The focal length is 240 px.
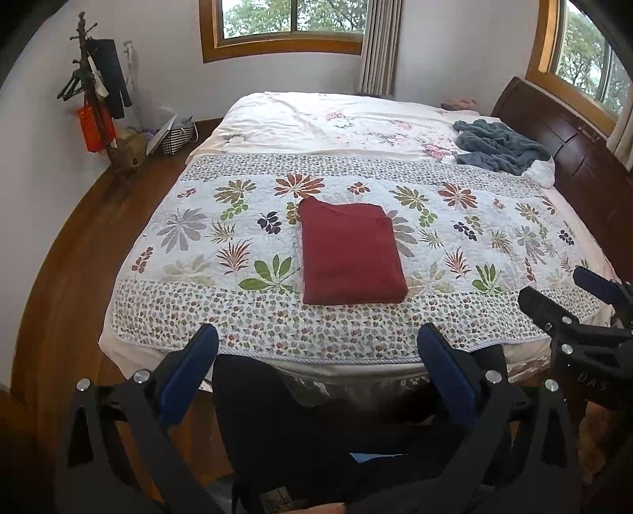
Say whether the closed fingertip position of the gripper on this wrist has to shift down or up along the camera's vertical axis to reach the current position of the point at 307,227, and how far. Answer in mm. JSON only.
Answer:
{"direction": "up", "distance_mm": 119}

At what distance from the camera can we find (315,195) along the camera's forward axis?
0.74 m

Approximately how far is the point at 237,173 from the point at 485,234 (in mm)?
877

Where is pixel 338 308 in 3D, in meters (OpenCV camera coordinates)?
(0.043, 0.102, 0.507)

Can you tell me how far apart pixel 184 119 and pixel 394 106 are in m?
1.93

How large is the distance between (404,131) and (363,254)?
3.052 feet

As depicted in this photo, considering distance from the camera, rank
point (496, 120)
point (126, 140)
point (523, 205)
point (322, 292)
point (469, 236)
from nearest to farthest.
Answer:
point (322, 292)
point (469, 236)
point (523, 205)
point (496, 120)
point (126, 140)

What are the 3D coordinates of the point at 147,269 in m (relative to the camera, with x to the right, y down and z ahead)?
(-0.444, 0.024, 0.522)

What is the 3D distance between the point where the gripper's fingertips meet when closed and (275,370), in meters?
0.38

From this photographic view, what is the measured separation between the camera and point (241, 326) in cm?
46.6

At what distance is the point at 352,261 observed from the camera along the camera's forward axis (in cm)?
56.2

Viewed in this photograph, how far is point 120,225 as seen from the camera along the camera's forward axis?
134.2 cm

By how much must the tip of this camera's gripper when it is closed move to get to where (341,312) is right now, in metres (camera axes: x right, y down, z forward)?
(0.049, 0.074, 0.370)

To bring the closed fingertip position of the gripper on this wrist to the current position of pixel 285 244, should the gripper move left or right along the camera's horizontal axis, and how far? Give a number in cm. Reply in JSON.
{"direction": "left", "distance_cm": 8.1}

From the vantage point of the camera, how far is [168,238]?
23.55 inches

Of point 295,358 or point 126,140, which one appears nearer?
point 295,358

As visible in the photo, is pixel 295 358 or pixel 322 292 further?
pixel 322 292

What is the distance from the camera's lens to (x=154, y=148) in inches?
70.19

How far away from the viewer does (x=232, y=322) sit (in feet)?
1.54

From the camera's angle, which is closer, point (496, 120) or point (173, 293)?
point (173, 293)

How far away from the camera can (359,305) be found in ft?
1.68

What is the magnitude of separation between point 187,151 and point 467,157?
2.23 m

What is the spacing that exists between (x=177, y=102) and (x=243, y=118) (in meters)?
1.42

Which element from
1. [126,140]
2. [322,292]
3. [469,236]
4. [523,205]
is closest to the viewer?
[322,292]

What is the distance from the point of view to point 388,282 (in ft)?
1.76

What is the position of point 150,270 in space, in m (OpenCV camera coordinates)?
(-0.434, 0.025, 0.521)

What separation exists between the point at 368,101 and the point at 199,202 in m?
1.32
